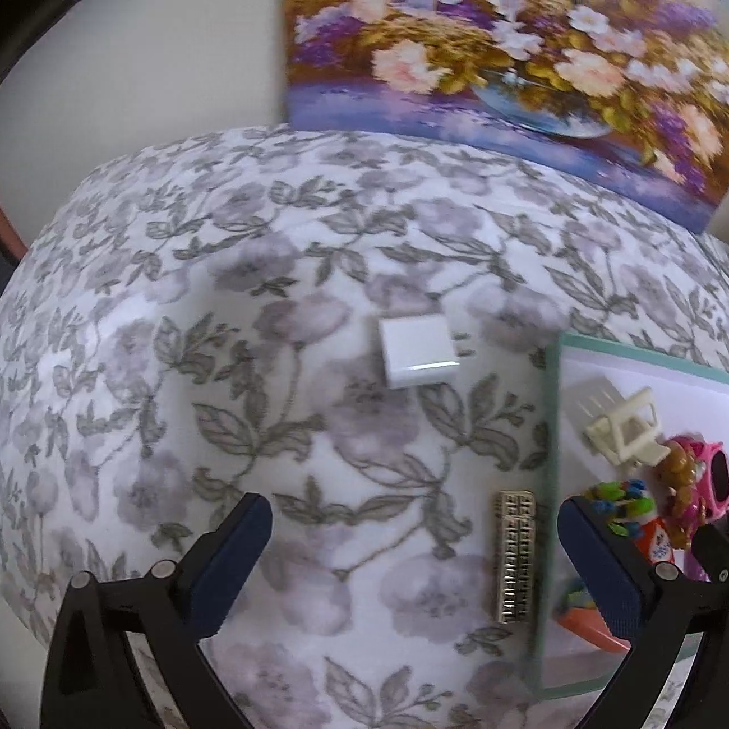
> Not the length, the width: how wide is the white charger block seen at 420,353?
Roughly 42mm.
